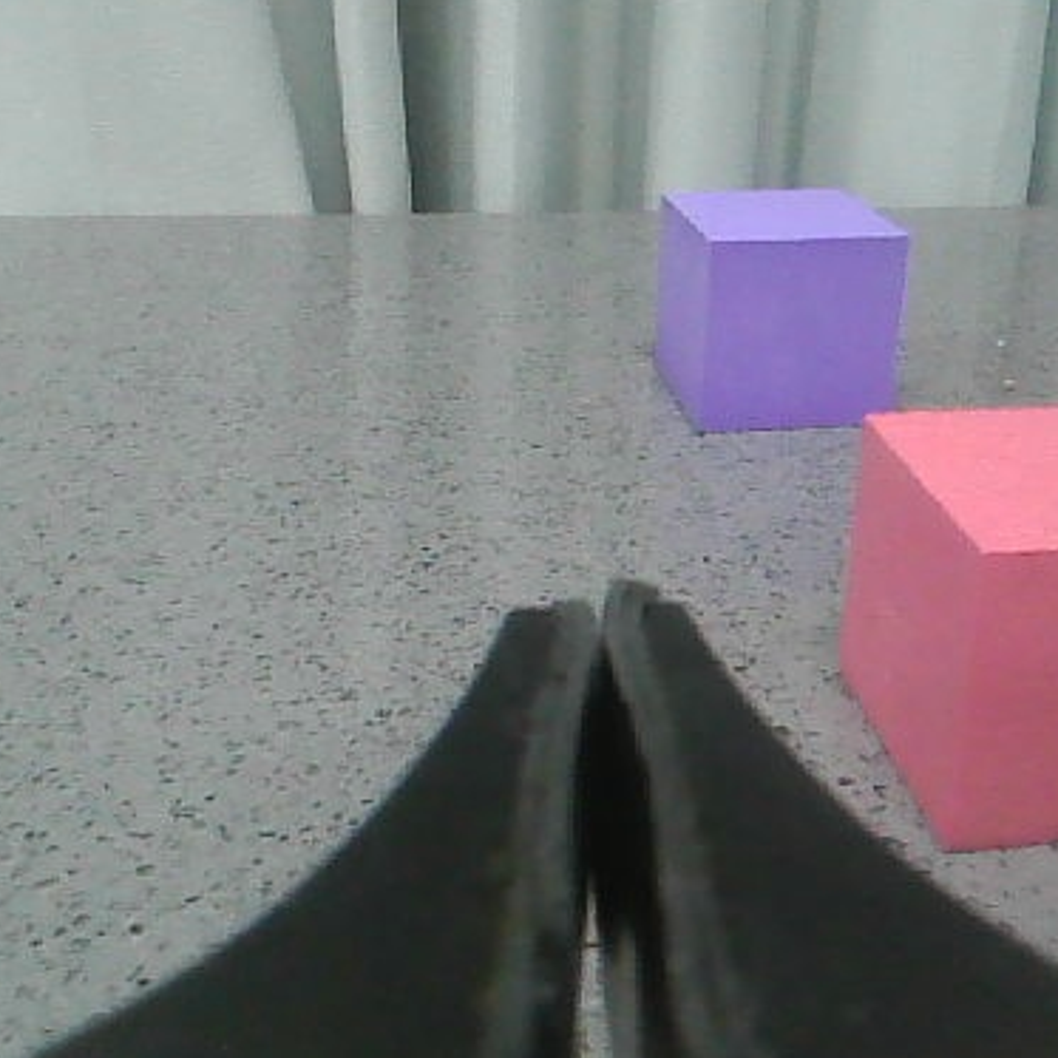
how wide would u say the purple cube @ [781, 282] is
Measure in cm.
7.6

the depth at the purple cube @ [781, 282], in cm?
39.9

